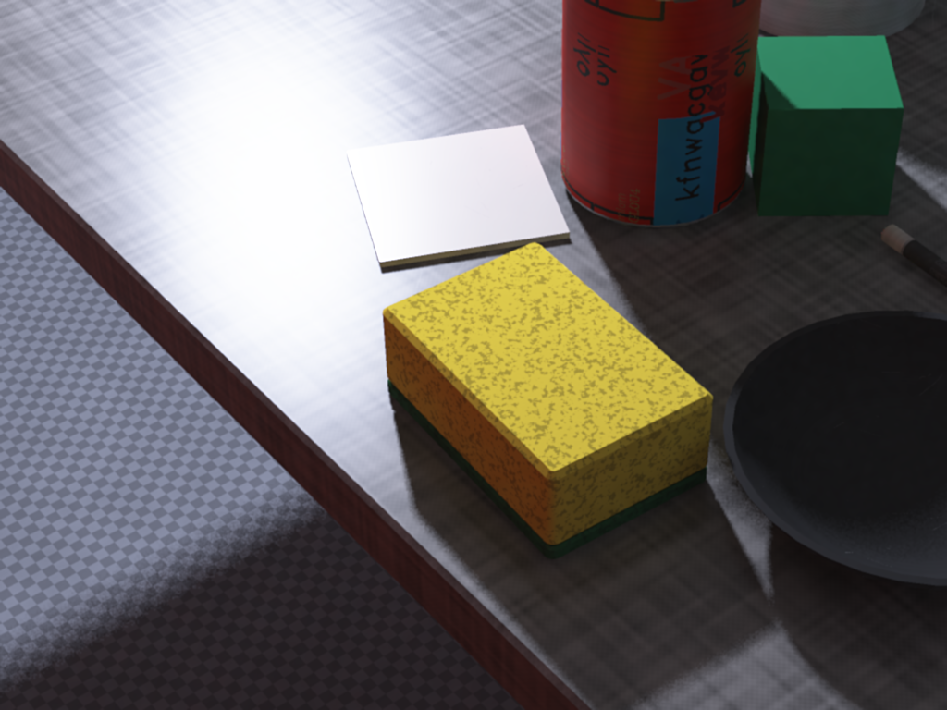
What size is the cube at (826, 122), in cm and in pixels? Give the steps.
True size: about 7.1 cm
Endpoints: (826, 36), (826, 215)
Size in the image = 215 - 36 = 179 px
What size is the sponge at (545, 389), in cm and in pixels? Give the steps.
True size: about 10.8 cm
Endpoints: (443, 282), (657, 506)
Size in the image = sqrt((657 - 443)^2 + (506 - 282)^2) = 310 px
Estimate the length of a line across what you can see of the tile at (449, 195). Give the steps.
True size: about 7.5 cm
Endpoints: (363, 209), (546, 180)
Size in the image = sqrt((546 - 363)^2 + (209 - 180)^2) = 185 px
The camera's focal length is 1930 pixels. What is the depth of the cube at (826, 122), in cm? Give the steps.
Distance = focal length * true size / size in the image = 1930 * 7.1 / 179 = 76.6 cm
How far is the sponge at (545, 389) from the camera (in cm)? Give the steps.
Distance = focal length * true size / size in the image = 1930 * 10.8 / 310 = 67.2 cm
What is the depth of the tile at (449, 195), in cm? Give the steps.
Distance = focal length * true size / size in the image = 1930 * 7.5 / 185 = 78.2 cm
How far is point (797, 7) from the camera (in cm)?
84.0
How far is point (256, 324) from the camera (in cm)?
71.5
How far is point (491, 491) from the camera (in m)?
0.641
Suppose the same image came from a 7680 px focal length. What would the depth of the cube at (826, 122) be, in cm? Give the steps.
Distance = focal length * true size / size in the image = 7680 * 7.1 / 179 = 304.6 cm
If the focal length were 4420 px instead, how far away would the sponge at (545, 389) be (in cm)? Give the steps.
Distance = focal length * true size / size in the image = 4420 * 10.8 / 310 = 154.0 cm
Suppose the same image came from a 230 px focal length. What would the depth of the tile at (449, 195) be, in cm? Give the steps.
Distance = focal length * true size / size in the image = 230 * 7.5 / 185 = 9.3 cm
